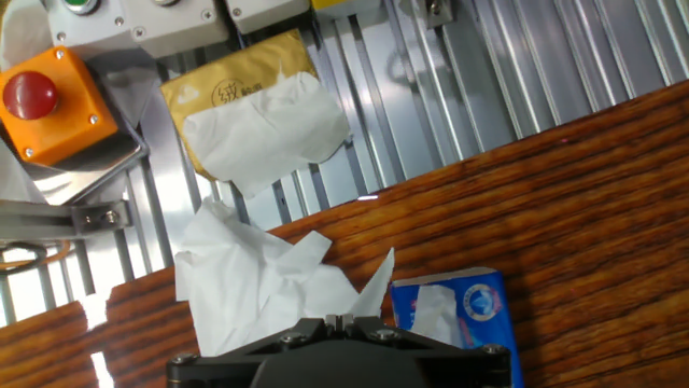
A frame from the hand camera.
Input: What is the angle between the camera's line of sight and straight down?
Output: 6°
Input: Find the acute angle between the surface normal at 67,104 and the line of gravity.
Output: 4°
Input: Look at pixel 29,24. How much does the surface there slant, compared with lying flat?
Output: 33°
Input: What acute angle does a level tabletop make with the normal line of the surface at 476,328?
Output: 82°
